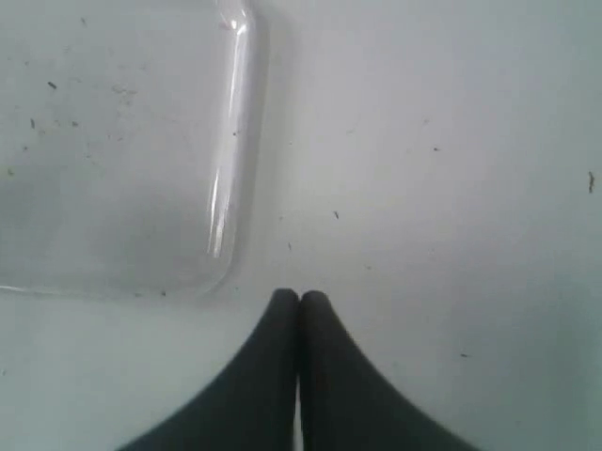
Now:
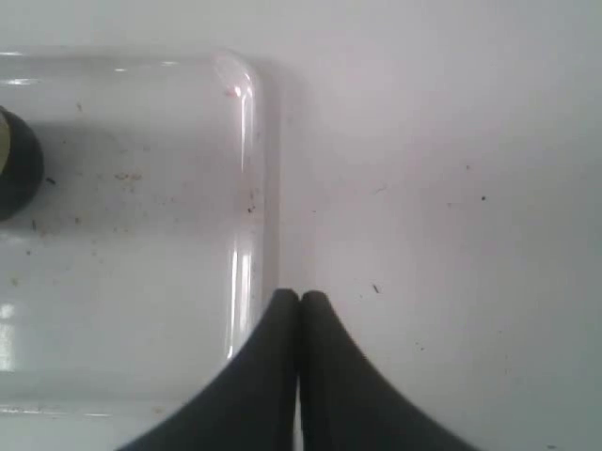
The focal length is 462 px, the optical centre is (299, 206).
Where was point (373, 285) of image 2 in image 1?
[335, 212]
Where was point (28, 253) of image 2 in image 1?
[25, 148]
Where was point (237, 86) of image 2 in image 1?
[233, 20]
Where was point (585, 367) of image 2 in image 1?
[499, 292]
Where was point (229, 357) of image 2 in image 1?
[204, 257]
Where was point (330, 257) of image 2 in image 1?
[301, 183]
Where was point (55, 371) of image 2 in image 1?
[44, 255]
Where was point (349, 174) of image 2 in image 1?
[325, 113]
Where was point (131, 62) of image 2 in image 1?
out of view
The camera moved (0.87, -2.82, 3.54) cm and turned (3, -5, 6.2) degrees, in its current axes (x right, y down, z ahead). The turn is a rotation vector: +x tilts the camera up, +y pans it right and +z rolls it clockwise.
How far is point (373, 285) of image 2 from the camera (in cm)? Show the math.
Match in image 1: (335, 212)
Lens distortion: small
With the camera's turn undone = (335, 212) rotated by (-3, 5, -6.2) degrees = (378, 230)
Shift in y = 230 - 285 = -55 px
Pixels from centre = 230 - 206 = 24 px
Depth = (focal length · move down - pixels from centre · move ahead) / shift = (462 · (-2.82) - 24 · 3.54) / (-55) = (-1302.84 - 84.96) / (-55) = -1387.8 / (-55) = 25.2 cm
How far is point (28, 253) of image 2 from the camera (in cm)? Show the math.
Match in image 1: (25, 148)
Lens distortion: small
With the camera's turn undone = (25, 148) rotated by (-3, 5, -6.2) degrees = (75, 201)
Shift in y = 201 - 253 = -52 px
Pixels from centre = 201 - 206 = -5 px
Depth = (focal length · move down - pixels from centre · move ahead) / shift = (462 · (-2.82) - (-5) · 3.54) / (-52) = (-1302.84 - (-17.7)) / (-52) = -1285.14 / (-52) = 24.7 cm
